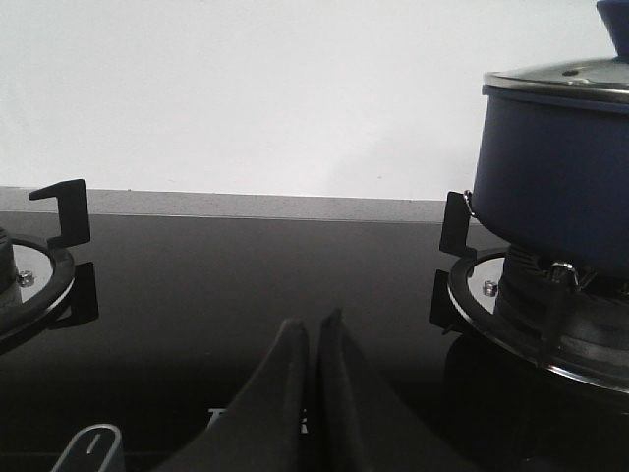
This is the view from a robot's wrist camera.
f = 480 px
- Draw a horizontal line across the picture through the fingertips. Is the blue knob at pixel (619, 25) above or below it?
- above
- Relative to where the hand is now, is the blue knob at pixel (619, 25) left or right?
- right
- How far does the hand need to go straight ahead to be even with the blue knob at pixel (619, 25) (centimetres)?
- about 18.7cm
